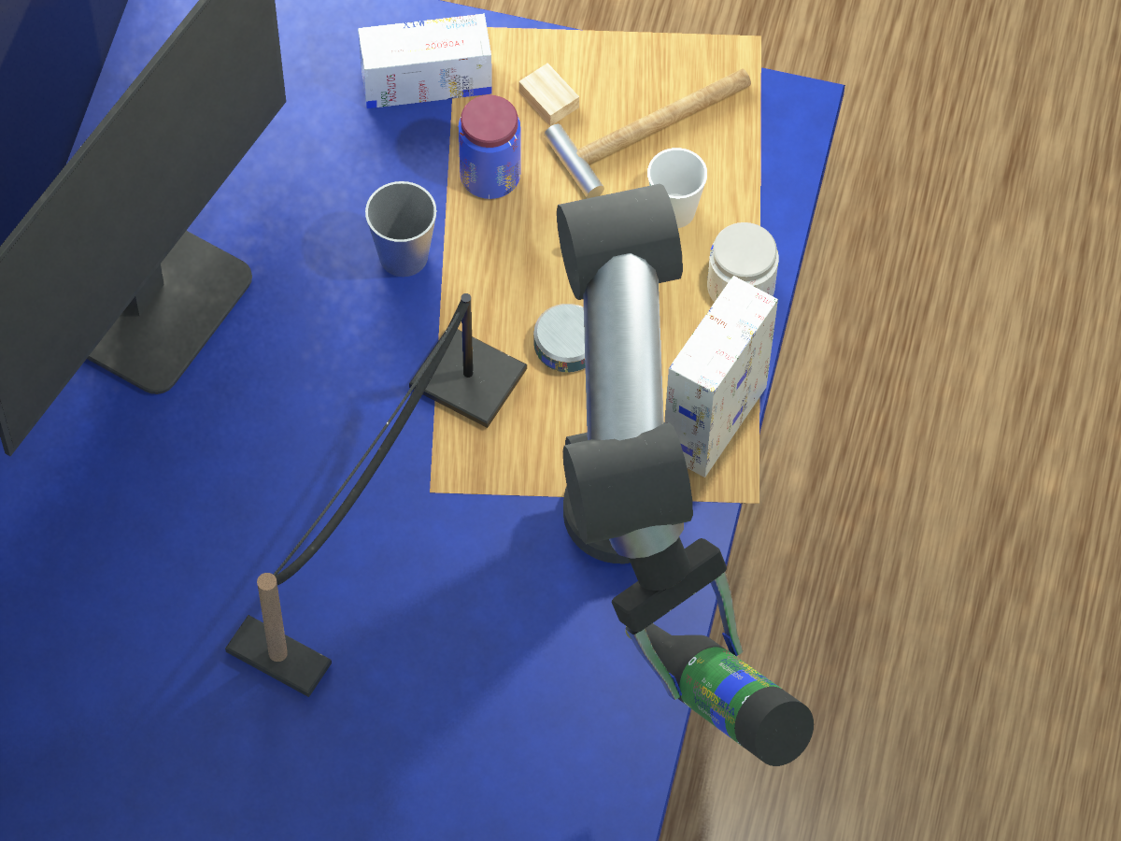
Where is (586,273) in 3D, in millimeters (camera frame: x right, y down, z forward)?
(28, -159, 3597)

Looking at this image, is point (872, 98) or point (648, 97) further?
point (872, 98)

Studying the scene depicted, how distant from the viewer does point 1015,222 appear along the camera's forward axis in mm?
5080

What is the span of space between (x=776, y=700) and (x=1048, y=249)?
1.68 m

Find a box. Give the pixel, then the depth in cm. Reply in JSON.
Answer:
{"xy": [722, 368], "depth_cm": 395.0}

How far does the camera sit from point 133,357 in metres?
4.19

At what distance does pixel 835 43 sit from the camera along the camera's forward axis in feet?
17.17

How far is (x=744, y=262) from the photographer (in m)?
4.16

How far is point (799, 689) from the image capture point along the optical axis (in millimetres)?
4708

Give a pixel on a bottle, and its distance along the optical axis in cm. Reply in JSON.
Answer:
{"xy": [735, 696], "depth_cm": 359.4}

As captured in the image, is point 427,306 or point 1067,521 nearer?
point 427,306

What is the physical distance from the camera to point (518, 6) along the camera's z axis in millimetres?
5263

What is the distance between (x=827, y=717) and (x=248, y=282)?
107.0 centimetres

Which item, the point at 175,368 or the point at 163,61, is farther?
the point at 175,368

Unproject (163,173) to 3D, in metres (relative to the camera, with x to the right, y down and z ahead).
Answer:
(-0.481, -0.300, 4.039)

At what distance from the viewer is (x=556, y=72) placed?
4382 millimetres

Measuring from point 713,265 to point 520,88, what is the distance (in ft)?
1.31

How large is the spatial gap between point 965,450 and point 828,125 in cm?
71.5

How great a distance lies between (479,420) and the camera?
415.0 centimetres
